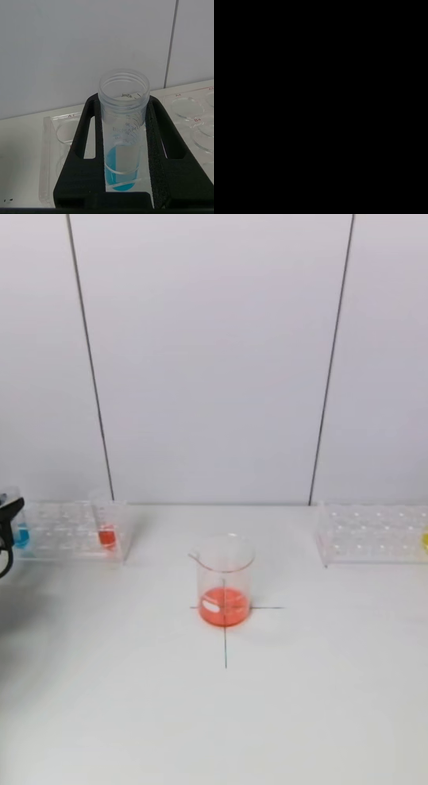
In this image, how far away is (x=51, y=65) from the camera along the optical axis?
0.851 ft

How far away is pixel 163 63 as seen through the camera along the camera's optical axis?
0.976 ft

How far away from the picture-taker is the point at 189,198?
6.2 cm

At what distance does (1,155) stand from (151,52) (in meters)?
0.254

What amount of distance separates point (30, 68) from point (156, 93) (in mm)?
198

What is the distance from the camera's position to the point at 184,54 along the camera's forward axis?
29.4cm

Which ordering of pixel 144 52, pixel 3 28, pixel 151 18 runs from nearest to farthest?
pixel 3 28 < pixel 151 18 < pixel 144 52

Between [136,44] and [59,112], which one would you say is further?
[59,112]

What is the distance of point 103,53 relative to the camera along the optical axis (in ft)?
0.866

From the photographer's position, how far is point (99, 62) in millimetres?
273

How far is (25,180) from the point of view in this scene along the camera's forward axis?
227mm

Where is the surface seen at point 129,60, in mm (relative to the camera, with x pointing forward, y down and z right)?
(280, -68, 33)

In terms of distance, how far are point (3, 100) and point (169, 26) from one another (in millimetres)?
258

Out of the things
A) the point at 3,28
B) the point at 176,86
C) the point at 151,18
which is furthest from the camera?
the point at 176,86

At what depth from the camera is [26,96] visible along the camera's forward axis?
0.932 ft

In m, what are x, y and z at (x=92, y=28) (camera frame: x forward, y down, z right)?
(0.238, -0.098, -0.018)

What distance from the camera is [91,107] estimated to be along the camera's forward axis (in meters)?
0.121

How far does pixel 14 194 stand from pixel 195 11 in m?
0.318

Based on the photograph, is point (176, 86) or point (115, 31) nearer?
point (115, 31)

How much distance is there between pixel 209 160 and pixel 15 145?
0.803ft

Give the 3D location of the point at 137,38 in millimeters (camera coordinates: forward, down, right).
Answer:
(261, -93, 42)
